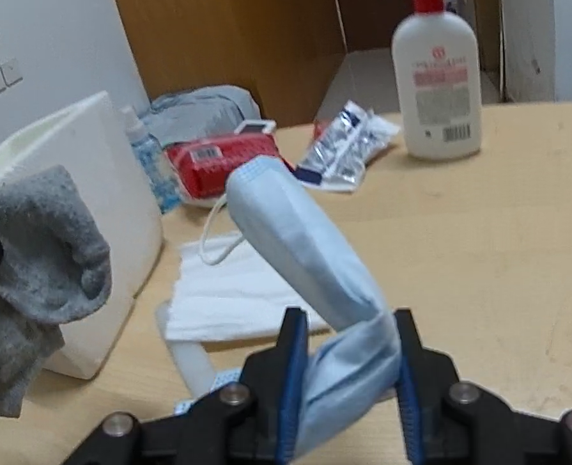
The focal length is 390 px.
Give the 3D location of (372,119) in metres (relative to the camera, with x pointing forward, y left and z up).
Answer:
(0.416, -0.094, 0.125)

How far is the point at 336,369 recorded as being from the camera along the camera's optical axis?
88 mm

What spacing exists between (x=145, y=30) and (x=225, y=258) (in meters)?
1.701

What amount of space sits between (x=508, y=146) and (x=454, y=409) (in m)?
0.369

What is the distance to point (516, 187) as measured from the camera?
303 millimetres

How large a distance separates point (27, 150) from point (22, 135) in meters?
0.158

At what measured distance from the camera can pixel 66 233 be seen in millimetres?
152

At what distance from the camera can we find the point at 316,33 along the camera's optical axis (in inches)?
104.88

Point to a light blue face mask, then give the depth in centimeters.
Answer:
[302,243], 11.4 centimeters

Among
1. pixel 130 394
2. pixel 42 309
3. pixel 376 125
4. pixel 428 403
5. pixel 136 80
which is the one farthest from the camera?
pixel 136 80

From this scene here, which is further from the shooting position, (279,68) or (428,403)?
(279,68)

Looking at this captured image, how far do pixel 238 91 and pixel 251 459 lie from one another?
5.560 ft

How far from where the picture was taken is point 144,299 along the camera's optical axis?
33.2cm

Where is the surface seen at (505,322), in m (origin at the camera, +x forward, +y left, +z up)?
(0.209, -0.133, -0.057)

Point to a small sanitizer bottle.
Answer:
(146, 160)

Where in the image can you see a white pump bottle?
(440, 89)

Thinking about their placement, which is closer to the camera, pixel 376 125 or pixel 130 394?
pixel 130 394

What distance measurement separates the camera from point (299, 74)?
88.67 inches

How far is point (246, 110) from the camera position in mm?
1633

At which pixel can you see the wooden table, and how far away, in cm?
(571,262), 22.2 cm

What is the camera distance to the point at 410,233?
0.299m
